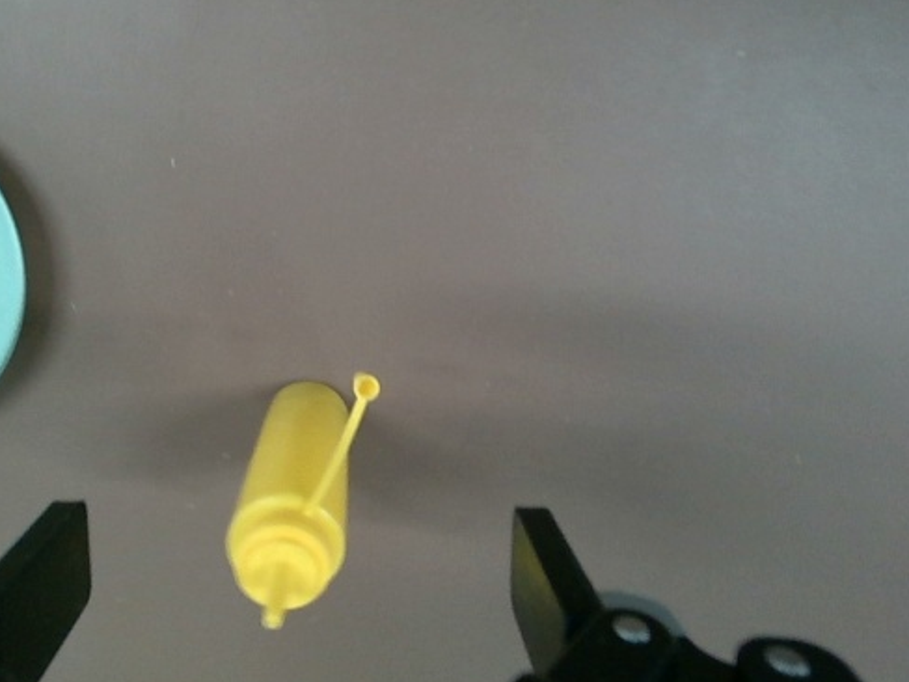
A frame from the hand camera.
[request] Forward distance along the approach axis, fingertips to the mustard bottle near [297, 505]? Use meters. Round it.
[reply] Looks like 0.12 m.
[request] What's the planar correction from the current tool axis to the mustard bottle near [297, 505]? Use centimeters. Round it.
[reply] Aligning the claw with the mustard bottle near [297, 505] in the gripper frame takes 1 cm to the left and 5 cm down.
